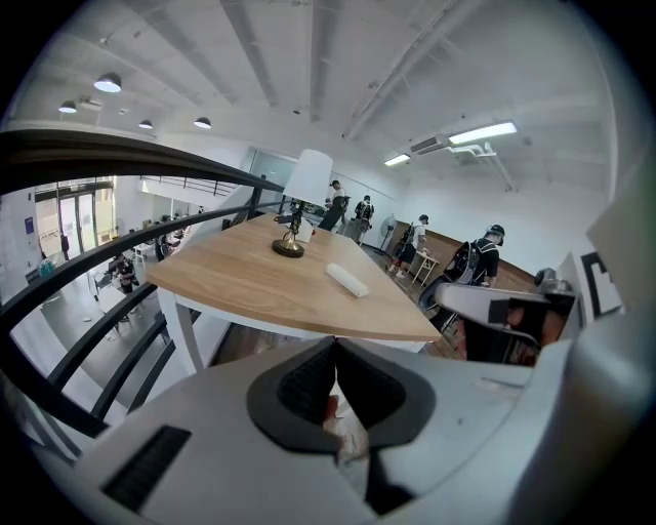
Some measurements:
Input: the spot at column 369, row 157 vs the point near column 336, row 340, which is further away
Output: The spot at column 369, row 157
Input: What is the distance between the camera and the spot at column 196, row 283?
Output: Around 0.27 m
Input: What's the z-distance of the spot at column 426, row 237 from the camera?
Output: Around 3.94 m
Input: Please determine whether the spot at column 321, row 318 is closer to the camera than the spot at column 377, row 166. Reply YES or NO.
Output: YES
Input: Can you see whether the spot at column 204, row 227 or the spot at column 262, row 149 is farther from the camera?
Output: The spot at column 262, row 149
